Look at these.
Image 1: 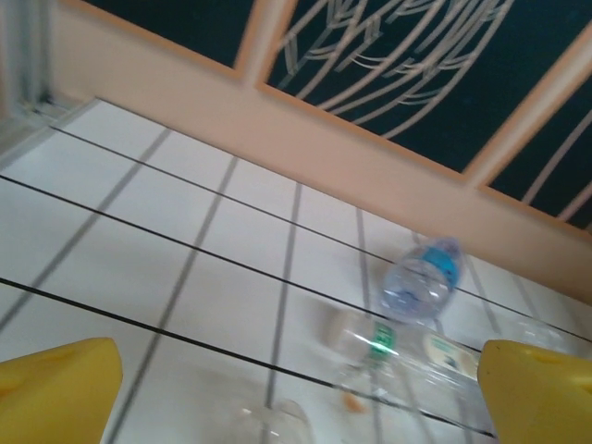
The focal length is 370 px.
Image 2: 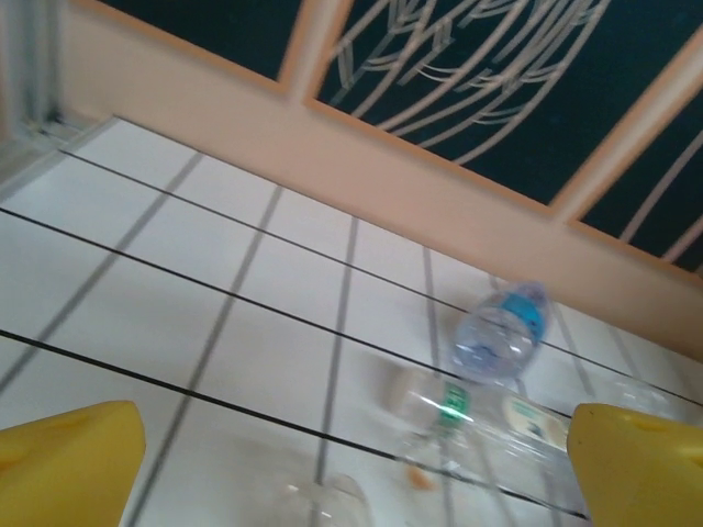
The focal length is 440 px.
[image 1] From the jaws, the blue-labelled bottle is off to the right as seen in the photo.
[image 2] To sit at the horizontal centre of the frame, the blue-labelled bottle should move left.
